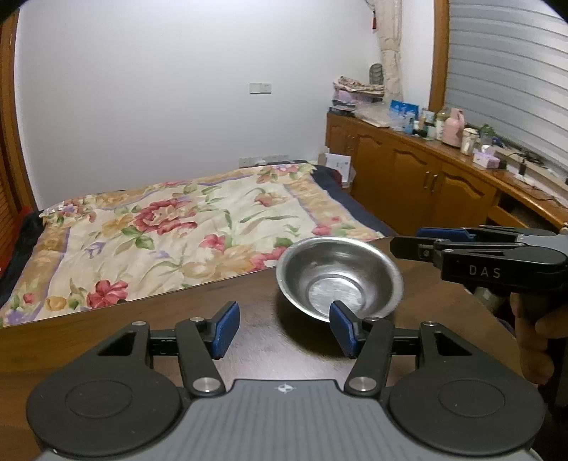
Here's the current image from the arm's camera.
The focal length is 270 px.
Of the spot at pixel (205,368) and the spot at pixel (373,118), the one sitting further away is the spot at pixel (373,118).
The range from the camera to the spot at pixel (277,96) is 180.8 centimetres.
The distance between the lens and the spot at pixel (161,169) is 175.7 centimetres.
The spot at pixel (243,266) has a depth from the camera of 75.2 centimetres.
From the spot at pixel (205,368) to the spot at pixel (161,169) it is 202.0 centimetres.
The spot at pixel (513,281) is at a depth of 10.7 centimetres.
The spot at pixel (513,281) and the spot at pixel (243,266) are 69.5 centimetres apart.
